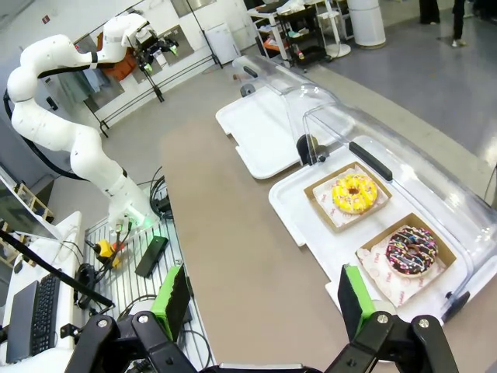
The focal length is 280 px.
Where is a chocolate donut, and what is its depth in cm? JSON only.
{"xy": [411, 252], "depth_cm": 41.0}
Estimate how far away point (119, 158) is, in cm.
320.0
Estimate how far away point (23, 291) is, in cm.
89.4
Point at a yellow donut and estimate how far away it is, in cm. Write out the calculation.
Position in the image: (354, 192)
Edge pixels: (332, 193), (377, 193)
Apparent span = 377 − 332 = 45 px
True span ≈ 9.3 cm
Depth = focal length × true span / apparent span = 280 × 9.3 / 45 = 57.9 cm
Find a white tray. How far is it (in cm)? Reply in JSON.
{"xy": [334, 249], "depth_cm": 51.3}
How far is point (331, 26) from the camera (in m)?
2.951
